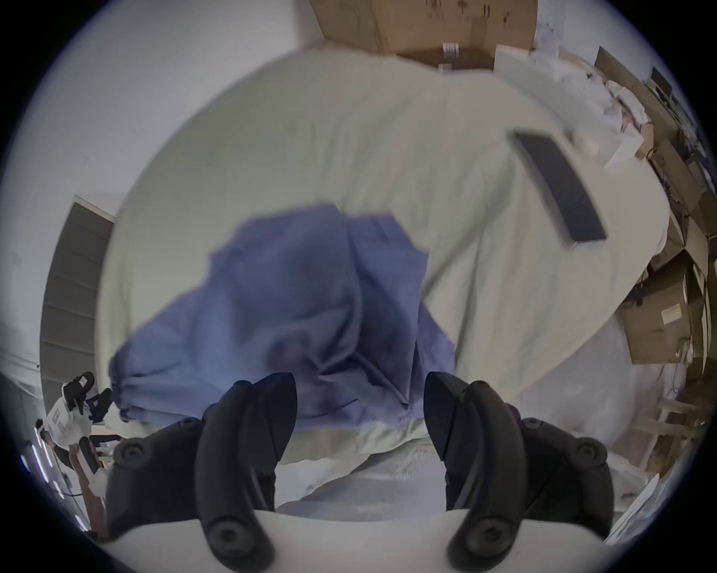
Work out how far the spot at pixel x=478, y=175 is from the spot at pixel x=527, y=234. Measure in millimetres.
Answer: 74 millimetres.
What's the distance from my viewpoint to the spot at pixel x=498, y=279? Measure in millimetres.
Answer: 148 millimetres.
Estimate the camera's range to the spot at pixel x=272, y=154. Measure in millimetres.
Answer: 252 millimetres.
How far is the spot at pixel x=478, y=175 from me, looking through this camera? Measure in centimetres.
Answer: 17.0 centimetres.
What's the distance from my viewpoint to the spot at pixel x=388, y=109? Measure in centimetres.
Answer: 21.8 centimetres.
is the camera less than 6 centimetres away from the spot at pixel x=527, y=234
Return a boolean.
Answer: False
